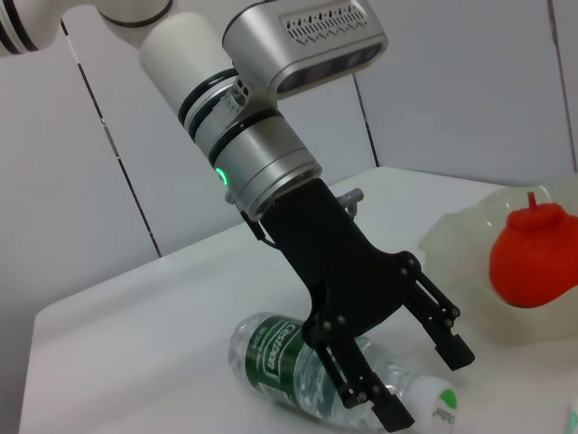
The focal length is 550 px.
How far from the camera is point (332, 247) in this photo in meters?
0.310

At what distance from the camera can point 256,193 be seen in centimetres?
31.9

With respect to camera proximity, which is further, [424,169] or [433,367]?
[424,169]

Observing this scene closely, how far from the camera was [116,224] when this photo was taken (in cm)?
82.8

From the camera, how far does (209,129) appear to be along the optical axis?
0.331m

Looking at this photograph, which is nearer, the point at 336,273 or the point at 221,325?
the point at 336,273

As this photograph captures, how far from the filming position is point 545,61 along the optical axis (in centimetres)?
57.4

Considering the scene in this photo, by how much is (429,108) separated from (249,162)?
518 millimetres

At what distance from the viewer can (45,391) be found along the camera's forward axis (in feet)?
1.832

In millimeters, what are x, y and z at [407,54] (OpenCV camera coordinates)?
(158, -229, 769)

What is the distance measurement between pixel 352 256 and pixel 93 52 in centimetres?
60.0

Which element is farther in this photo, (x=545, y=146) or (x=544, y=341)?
(x=545, y=146)

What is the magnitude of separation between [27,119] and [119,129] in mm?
119

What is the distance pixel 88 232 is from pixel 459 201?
0.529 m

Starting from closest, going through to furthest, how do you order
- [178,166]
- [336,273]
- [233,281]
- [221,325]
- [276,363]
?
[336,273] → [276,363] → [221,325] → [233,281] → [178,166]

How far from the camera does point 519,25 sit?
1.915 feet

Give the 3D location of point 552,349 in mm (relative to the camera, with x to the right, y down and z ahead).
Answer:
(178, 91, 382)

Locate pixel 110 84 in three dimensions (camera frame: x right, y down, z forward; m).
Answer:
(-0.260, -0.189, 0.778)

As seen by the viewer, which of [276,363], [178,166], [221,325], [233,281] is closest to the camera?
[276,363]

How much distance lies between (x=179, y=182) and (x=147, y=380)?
39.4 cm

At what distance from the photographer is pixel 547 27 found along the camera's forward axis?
55.5 centimetres

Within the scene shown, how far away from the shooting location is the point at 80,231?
0.810 metres

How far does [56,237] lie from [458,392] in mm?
631
